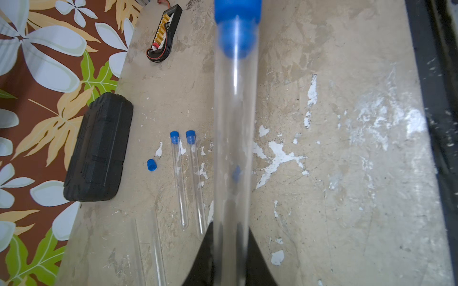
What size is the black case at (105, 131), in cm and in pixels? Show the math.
Actual span ≈ 24.1 cm
Edges: (87, 201), (115, 94)
Span in pixels = √((115 − 87)² + (201 − 94)²) = 111 px
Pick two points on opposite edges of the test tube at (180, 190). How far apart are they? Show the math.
Actual span ≈ 16.2 cm
Edges: (174, 131), (184, 229)
Span in pixels = √((184 − 174)² + (229 − 131)²) = 99 px
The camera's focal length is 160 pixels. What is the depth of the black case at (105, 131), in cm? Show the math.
Distance = focal length × actual span / span in pixels = 160 × 24.1 / 111 = 34.7 cm
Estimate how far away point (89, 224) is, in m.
0.41
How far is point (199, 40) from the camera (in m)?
0.37
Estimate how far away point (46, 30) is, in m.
0.44
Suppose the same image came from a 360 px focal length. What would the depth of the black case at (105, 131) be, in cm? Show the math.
Distance = focal length × actual span / span in pixels = 360 × 24.1 / 111 = 78.2 cm
